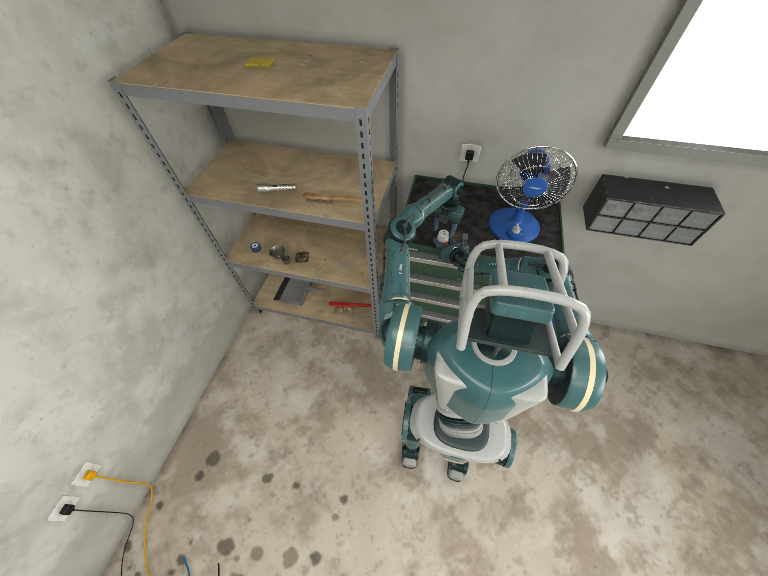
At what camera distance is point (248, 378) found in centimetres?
206.8

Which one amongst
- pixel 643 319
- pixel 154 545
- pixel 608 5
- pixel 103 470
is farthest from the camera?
pixel 643 319

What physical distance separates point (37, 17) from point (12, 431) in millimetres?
1267

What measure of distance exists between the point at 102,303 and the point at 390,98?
4.617 ft

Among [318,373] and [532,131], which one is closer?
[532,131]

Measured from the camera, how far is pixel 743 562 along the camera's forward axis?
1523mm

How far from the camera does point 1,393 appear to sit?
1041 millimetres

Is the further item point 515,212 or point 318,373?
point 318,373

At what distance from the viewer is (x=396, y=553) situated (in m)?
1.564

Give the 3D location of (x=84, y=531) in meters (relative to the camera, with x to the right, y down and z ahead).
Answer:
(-1.266, 1.029, 1.414)

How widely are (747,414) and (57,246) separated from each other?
335.0 centimetres

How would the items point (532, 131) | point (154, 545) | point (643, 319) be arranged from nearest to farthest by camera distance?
point (532, 131) → point (154, 545) → point (643, 319)

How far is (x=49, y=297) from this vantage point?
1.121 metres

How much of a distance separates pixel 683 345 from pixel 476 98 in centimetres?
208.4

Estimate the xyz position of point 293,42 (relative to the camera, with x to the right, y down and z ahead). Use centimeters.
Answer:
(-34.9, -94.7, 129.0)

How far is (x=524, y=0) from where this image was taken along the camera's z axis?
104.7 centimetres

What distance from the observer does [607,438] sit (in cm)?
183.3

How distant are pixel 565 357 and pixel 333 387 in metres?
1.647

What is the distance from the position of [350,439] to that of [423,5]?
76.99 inches

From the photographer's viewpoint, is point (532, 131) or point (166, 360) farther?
point (166, 360)

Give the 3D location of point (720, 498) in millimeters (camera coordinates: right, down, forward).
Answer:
(1675, 1048, 1665)

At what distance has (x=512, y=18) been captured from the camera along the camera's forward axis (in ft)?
3.573

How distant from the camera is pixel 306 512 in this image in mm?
1663
